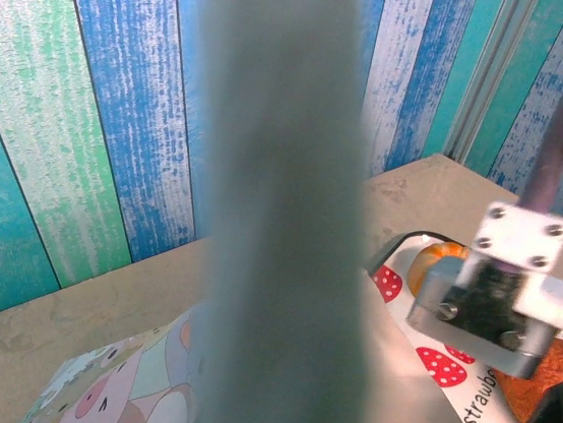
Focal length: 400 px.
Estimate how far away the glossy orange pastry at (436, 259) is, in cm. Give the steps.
True size ≈ 7.7 cm
Endpoints: (406, 283), (457, 243)
Apparent size = √((457 - 406)² + (283 - 243)²) = 65 px
Depth = focal length · true size / apparent size = 400 · 7.7 / 65 = 47.4 cm
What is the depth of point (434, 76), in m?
0.638
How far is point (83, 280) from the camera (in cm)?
51.1
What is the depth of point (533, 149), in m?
0.669
